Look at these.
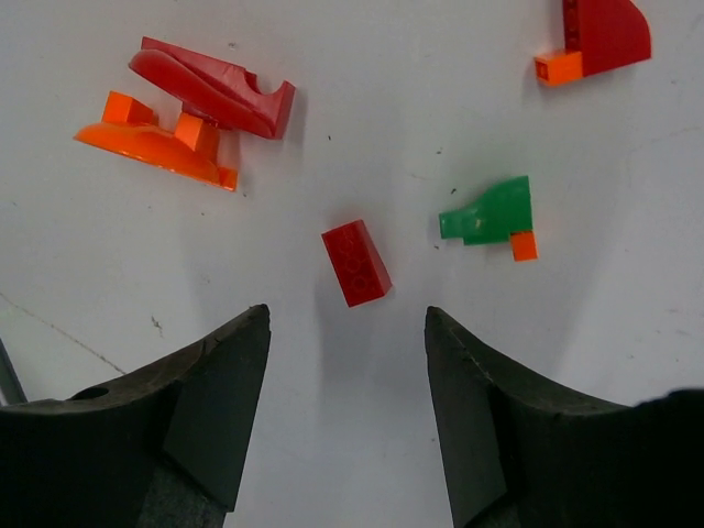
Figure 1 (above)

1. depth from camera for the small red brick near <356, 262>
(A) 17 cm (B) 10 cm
(A)
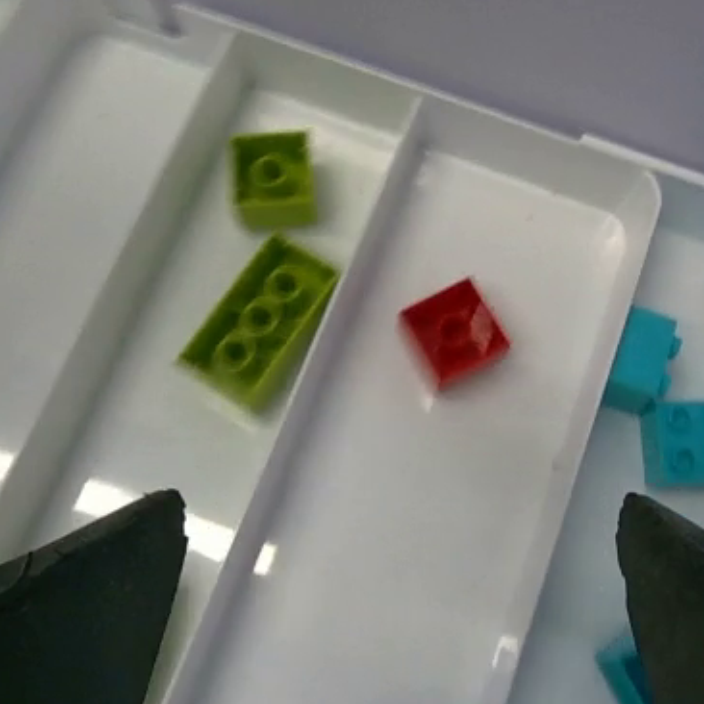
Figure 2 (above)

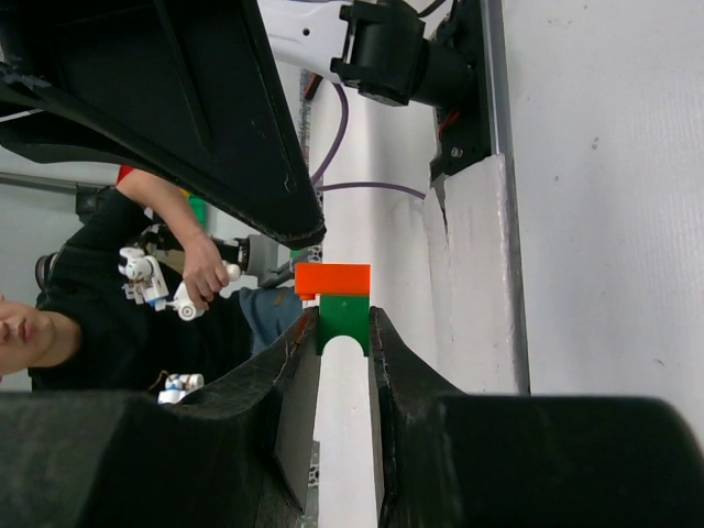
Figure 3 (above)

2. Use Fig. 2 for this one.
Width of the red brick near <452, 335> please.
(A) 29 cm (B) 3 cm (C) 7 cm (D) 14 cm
(B)
